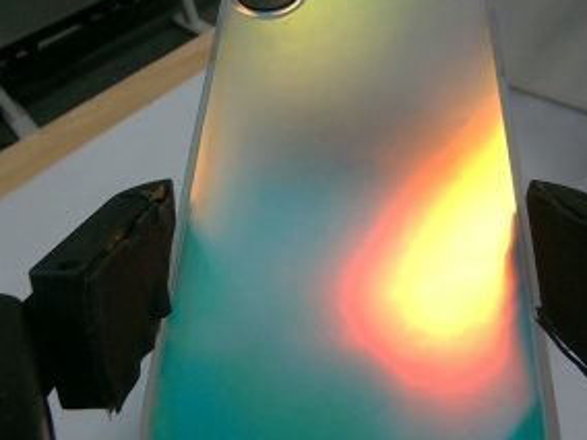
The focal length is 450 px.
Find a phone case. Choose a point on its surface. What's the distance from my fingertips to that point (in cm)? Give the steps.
Where the fingertips would meet: pixel (344, 222), depth ≈ 11.4 cm
Phone case: pixel (350, 329), depth ≈ 8.8 cm
Ahead = object depth − fingertip depth = 8.8 − 11.4 = -2.6 cm
Right of the fingertips ≈ -0.1 cm
Down from the fingertips ≈ 1.9 cm
Distance = √(ahead² + right² + down²) = √((-2.6)² + (-0.1)² + 1.9²) = 3.2 cm
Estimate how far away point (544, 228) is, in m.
0.09
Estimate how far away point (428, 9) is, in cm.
12.6
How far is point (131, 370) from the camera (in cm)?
7.6
